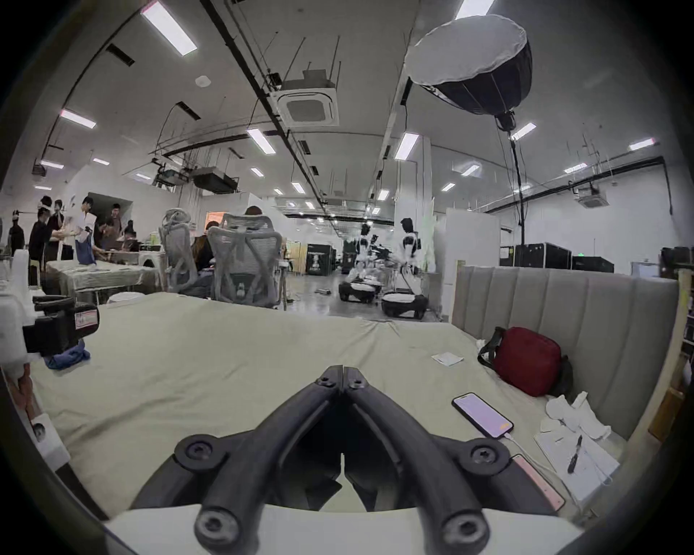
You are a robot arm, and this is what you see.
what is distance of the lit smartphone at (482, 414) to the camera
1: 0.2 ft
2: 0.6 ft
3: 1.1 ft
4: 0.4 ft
3
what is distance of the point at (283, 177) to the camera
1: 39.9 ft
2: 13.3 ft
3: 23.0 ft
3
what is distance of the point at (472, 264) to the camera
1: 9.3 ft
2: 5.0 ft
1
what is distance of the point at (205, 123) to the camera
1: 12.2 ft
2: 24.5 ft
1
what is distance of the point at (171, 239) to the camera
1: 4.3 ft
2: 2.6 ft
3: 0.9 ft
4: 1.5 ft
1
